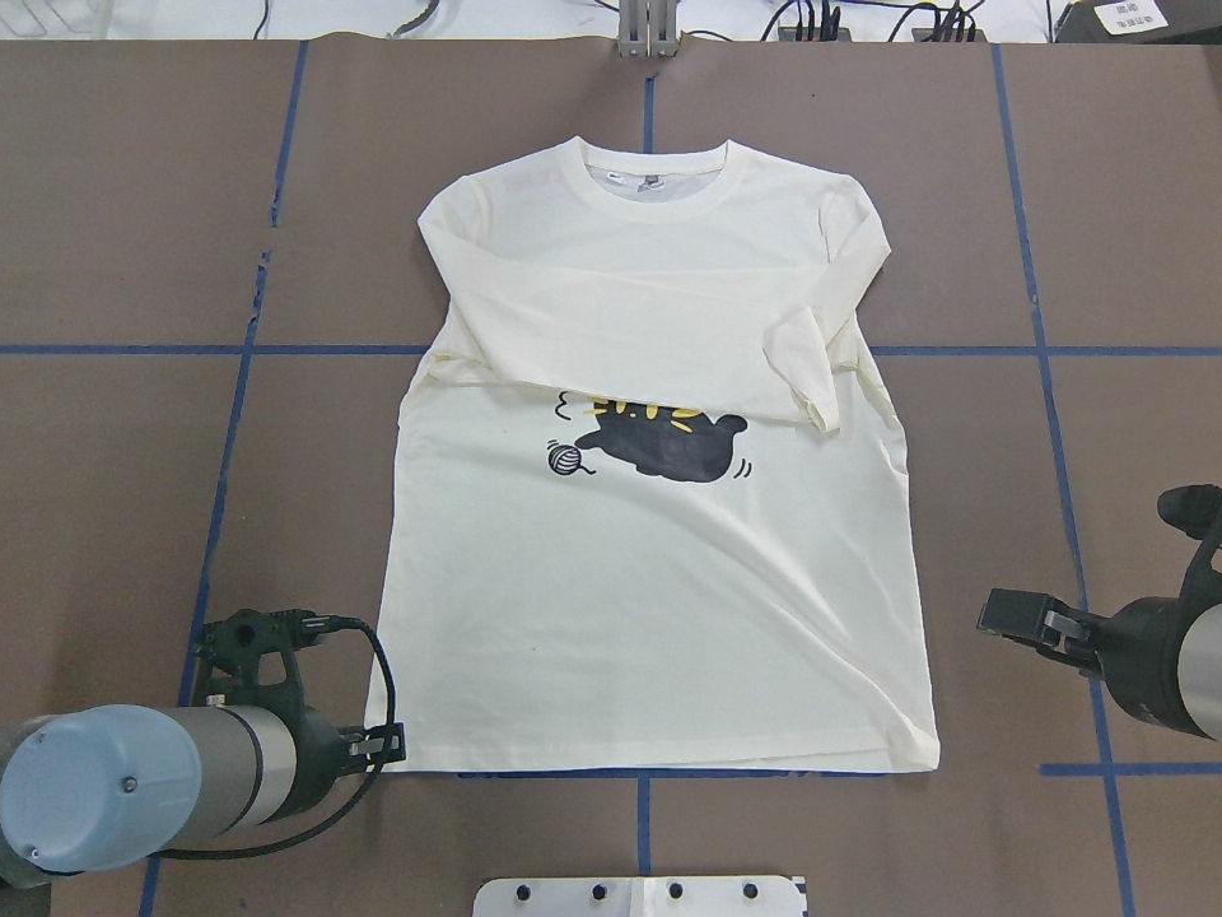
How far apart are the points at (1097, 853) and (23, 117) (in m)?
1.31
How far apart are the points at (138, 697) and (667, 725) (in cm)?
46.0
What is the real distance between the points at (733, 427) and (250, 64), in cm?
70.8
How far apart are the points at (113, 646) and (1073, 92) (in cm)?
114.6
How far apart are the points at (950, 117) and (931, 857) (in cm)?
77.2
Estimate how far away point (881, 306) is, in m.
0.92
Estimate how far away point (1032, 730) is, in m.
0.77
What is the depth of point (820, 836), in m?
0.74
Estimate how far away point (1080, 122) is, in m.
1.00
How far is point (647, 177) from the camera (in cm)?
97.4
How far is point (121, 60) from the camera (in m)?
1.02
